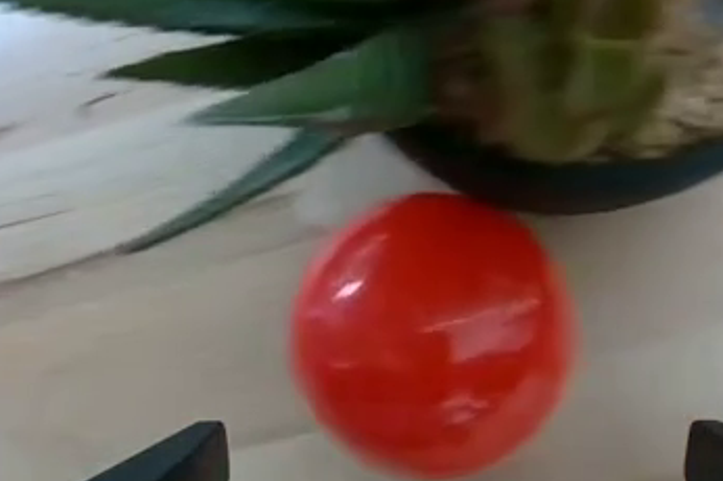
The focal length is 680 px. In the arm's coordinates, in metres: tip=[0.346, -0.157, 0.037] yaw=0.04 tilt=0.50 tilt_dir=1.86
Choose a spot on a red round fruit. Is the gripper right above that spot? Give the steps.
Red round fruit: at (431, 337)
Where the gripper would land: (482, 448)
Gap right in the image ≈ -0.008 m
Gap up in the image ≈ 0.019 m
Image right, in the arm's axes = (cos(yaw), sin(yaw)) = (cos(0.04), sin(0.04)) = (0.999, 0.040)
Image up, in the arm's axes = (-sin(yaw), cos(yaw)) = (-0.040, 0.999)
Move = gap right · image right + gap up · image up = -0.008 · (0.999, 0.040) + 0.019 · (-0.040, 0.999) = (-0.009, 0.019) m
New position = tip + move = (0.346, -0.157) + (-0.009, 0.019) = (0.337, -0.138) m
Length of the move = √((-0.009)² + 0.019²) = 0.021 m
Lined up (within 0.02 m)? 0.021 ≥ 0.02, so no
